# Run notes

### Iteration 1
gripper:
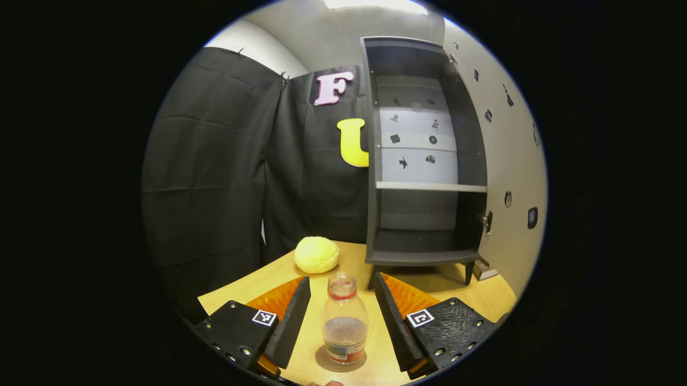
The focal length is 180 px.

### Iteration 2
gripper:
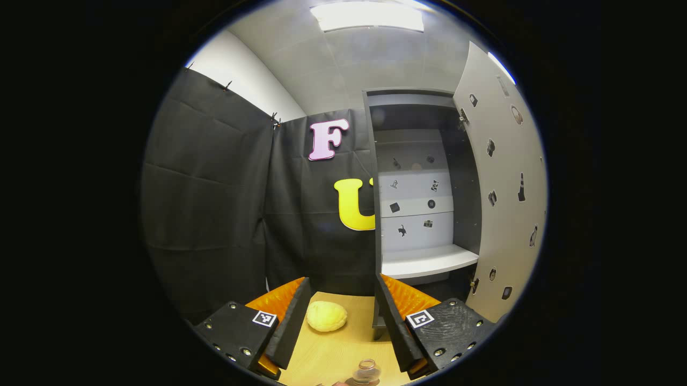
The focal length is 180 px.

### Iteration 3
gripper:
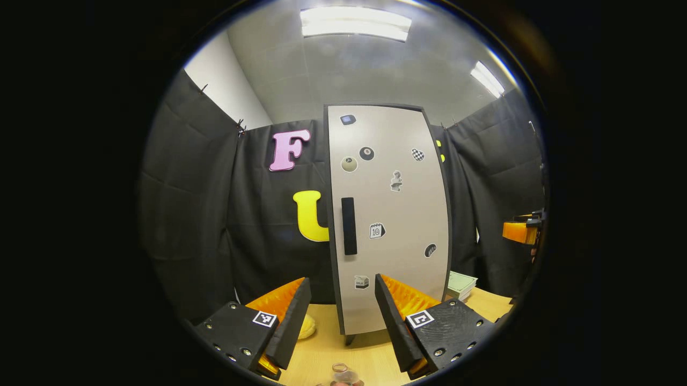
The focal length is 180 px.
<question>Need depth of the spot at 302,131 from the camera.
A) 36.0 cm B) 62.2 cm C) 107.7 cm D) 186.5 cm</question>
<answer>C</answer>
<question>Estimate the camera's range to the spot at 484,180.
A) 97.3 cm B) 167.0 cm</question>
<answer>A</answer>
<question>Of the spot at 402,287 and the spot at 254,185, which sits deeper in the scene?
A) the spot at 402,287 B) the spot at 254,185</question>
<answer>B</answer>
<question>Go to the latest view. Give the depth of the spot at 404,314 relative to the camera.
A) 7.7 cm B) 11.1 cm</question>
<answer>A</answer>
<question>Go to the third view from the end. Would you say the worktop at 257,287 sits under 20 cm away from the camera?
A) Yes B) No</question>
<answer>B</answer>
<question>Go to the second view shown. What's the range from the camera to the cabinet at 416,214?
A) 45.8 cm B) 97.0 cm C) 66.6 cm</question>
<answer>C</answer>
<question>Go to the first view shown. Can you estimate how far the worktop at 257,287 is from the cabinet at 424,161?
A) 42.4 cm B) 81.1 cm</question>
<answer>B</answer>
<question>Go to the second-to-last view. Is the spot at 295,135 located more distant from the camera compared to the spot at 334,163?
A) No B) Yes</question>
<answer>B</answer>
